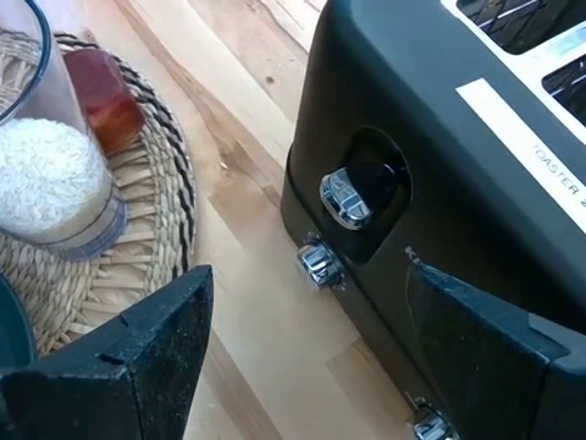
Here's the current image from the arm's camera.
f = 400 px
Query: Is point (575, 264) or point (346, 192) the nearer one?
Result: Going with point (575, 264).
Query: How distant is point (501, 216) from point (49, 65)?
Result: approx 151 millimetres
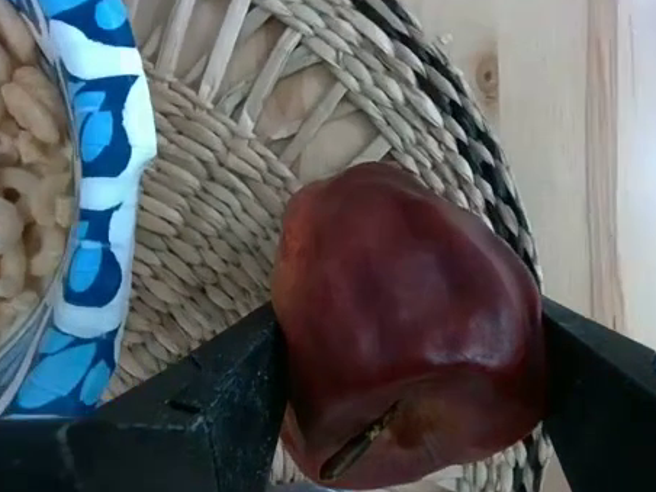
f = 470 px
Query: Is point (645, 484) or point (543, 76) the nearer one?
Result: Going with point (645, 484).
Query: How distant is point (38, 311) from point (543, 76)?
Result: approx 164 millimetres
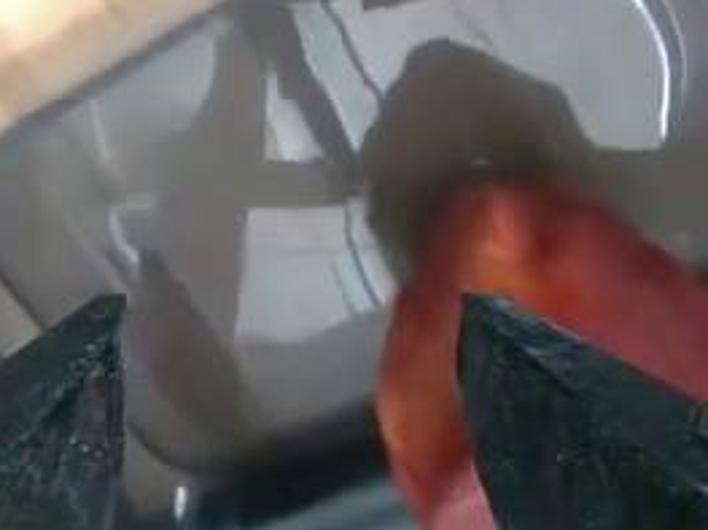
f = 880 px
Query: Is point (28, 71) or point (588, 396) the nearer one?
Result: Going with point (588, 396).
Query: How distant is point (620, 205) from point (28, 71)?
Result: approx 133 millimetres
